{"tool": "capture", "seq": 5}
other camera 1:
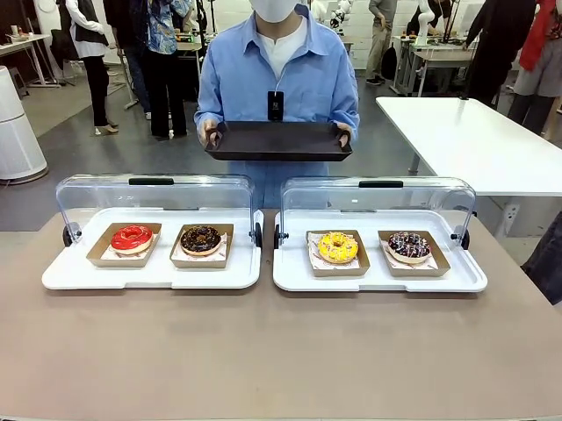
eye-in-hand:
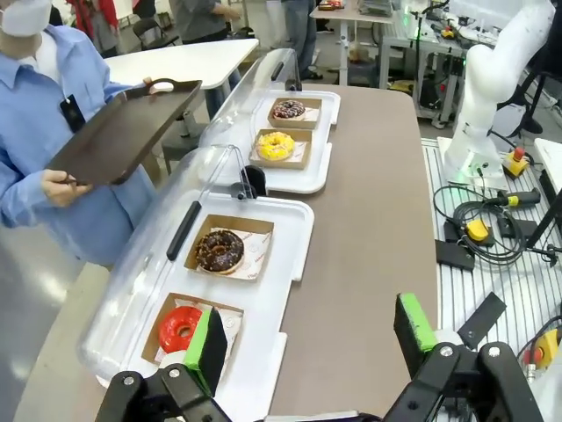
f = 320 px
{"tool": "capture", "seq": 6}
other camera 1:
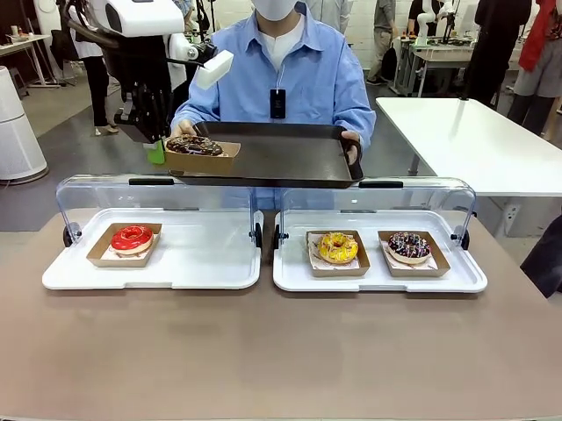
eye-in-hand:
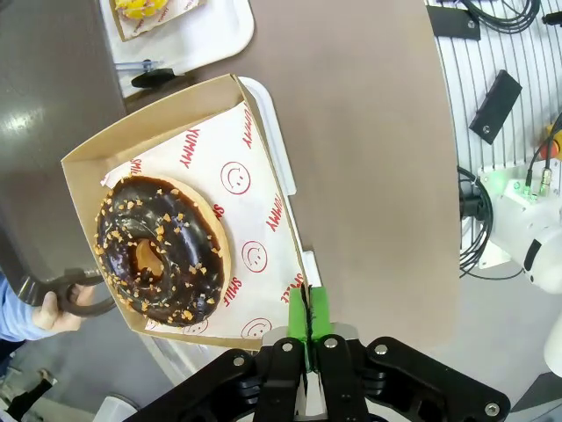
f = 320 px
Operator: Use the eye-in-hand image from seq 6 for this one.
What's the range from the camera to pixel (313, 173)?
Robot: 46.9 cm
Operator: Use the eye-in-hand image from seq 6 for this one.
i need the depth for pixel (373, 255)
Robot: 52.5 cm
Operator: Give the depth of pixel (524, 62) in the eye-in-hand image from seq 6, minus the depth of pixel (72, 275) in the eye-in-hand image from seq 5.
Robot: -107.0 cm
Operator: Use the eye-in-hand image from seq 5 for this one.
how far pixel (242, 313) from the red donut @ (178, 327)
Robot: 10.7 cm
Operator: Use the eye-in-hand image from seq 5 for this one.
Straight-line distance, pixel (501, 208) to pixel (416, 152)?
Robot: 34.4 cm
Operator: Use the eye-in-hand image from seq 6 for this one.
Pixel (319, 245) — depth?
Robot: 51.5 cm
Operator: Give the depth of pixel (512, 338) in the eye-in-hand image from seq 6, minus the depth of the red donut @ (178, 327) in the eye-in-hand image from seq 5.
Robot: 83.7 cm
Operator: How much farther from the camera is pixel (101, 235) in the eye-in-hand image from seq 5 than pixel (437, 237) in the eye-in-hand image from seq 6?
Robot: 17.4 cm
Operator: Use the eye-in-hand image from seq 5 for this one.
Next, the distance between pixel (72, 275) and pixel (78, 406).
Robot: 145.9 cm
